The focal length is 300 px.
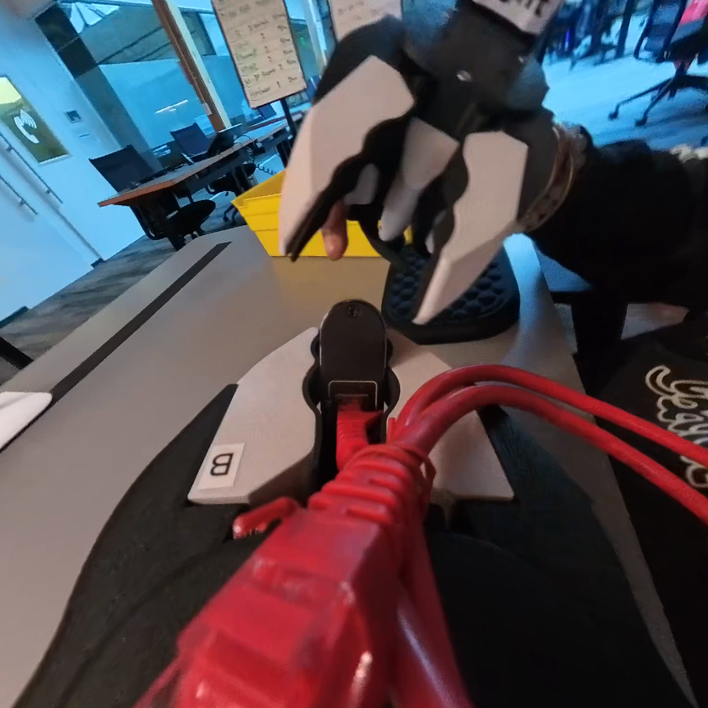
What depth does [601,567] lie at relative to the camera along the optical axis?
0.05m

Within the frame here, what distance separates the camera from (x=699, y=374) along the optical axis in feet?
0.61

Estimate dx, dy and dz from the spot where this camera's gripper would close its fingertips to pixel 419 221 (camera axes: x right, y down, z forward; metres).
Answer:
(0.037, -0.063, 0.019)

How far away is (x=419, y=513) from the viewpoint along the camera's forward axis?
54mm

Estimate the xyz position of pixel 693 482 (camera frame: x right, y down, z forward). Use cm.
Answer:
(16.8, 6.4, 14.7)

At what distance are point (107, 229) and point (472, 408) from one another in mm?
5827

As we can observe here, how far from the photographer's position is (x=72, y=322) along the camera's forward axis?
280.5 cm

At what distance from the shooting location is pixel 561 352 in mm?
221

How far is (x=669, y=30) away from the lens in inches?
79.72

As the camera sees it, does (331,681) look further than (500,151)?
No

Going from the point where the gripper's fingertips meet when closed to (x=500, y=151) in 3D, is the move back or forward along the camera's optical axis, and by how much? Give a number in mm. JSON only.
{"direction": "back", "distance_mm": 25}

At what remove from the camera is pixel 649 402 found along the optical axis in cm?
18.2

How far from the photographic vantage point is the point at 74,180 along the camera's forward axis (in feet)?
12.93

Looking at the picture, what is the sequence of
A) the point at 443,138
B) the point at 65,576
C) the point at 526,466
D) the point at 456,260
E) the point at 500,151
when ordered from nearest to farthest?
the point at 526,466 → the point at 456,260 → the point at 500,151 → the point at 443,138 → the point at 65,576

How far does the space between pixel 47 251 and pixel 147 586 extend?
5392 millimetres

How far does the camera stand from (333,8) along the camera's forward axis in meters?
1.01

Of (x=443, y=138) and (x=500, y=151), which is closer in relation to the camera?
(x=500, y=151)

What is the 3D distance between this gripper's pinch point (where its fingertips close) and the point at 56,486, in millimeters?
326

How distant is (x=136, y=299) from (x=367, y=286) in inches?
19.19

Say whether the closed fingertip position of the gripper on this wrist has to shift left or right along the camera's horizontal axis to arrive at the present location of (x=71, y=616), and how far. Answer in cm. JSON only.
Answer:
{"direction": "left", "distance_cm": 4.4}

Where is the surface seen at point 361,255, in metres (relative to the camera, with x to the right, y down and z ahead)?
(0.011, -0.142, 0.428)

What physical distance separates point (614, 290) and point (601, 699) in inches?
13.24

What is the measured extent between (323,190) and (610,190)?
24.0 centimetres

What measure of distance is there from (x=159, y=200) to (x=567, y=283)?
2964 millimetres

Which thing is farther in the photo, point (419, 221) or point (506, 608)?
point (419, 221)

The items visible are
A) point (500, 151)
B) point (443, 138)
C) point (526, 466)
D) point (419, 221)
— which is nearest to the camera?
point (526, 466)

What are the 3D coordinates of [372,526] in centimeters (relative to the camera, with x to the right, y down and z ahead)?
(0.3, 2.6, 4.6)
